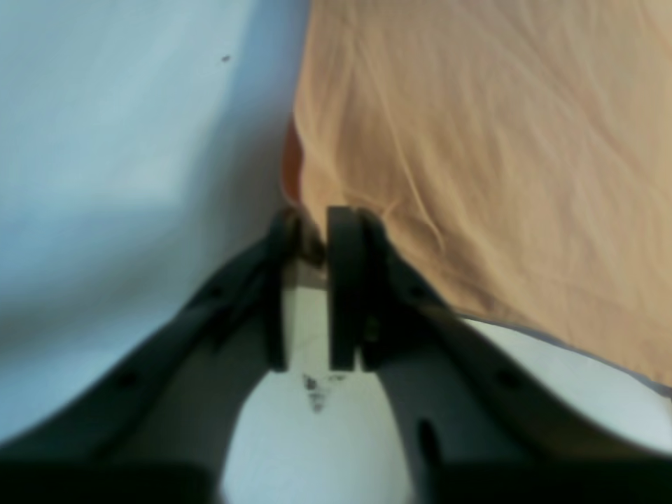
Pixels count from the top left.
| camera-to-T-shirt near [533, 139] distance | 201 millimetres |
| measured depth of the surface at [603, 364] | 228 millimetres |
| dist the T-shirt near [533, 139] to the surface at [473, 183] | 53 millimetres |
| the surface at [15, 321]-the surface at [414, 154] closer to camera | The surface at [15, 321] |
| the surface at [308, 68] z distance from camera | 141 millimetres |
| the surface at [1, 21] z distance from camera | 100 millimetres |
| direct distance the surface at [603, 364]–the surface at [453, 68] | 190 millimetres |
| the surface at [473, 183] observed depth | 177 millimetres |
